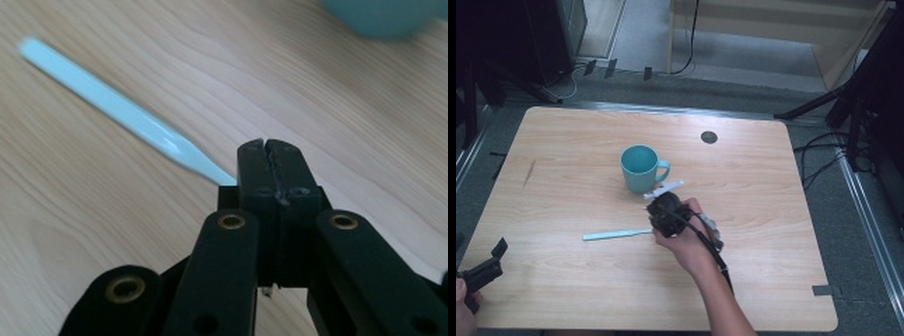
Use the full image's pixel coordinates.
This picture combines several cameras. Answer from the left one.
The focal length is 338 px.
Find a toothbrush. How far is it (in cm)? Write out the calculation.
Location: (121, 116)
Edge pixels: (121, 124), (134, 103)
Apparent size = √((134 - 121)² + (124 - 103)²) = 25 px
Real size ≈ 1.3 cm
Distance = focal length × real size / apparent size = 338 × 1.3 / 25 = 17.6 cm
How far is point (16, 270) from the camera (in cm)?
15.4
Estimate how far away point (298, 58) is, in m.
0.179
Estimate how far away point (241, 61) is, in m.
0.179
